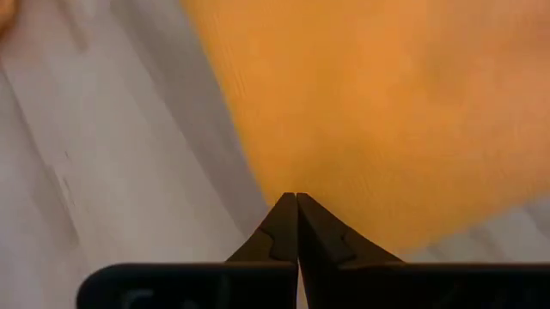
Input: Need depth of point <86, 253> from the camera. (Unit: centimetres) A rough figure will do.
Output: 20 centimetres
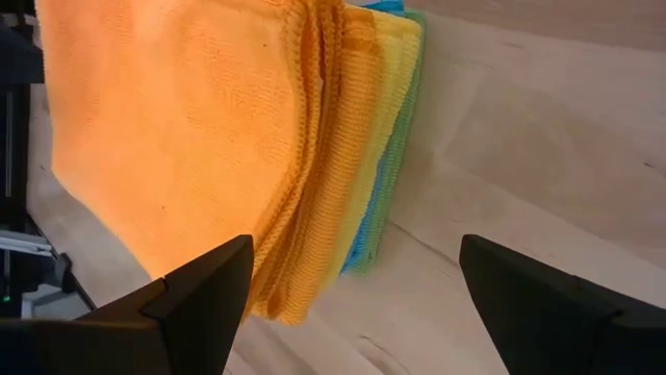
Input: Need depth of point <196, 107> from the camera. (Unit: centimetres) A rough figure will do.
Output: 16 centimetres
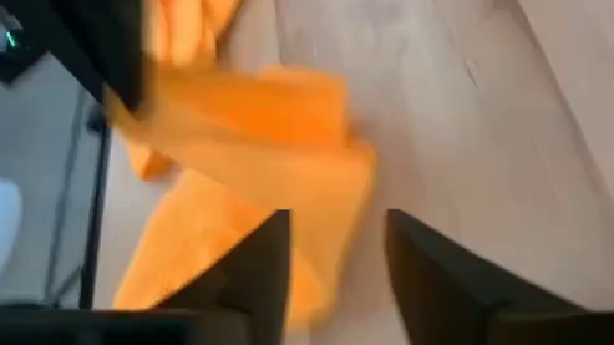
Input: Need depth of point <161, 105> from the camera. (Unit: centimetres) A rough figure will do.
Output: 14 centimetres
